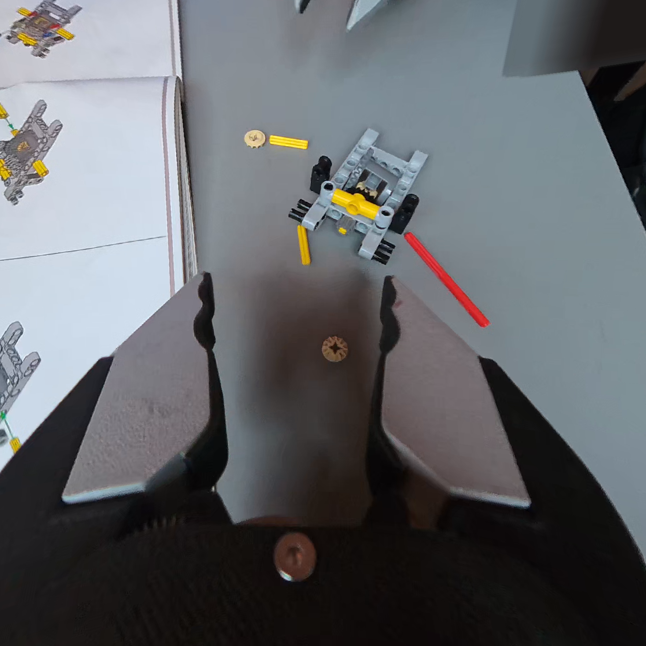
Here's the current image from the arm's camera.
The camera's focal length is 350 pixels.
From the lens, the spot at pixel (268, 558) is about 5.1 cm away.
The camera sees the tan gear at (334, 348) at a depth of 17.5 cm.
By my estimate, the spot at pixel (319, 29) is 24.9 cm from the camera.
